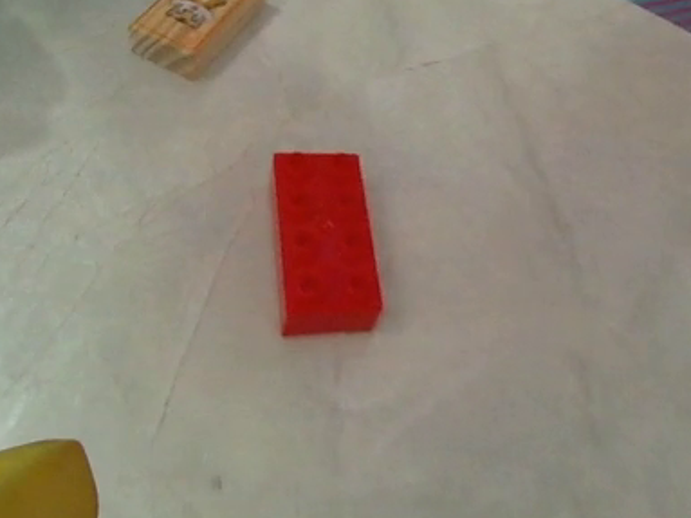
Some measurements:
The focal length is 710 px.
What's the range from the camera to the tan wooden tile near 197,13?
29.0 cm.
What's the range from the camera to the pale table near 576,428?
24.3 cm.
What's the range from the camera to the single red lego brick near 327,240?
24.0 cm.
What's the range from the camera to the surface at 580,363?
25.5 cm.
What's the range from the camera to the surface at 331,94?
29.9 cm.
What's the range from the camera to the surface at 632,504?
23.2 cm.
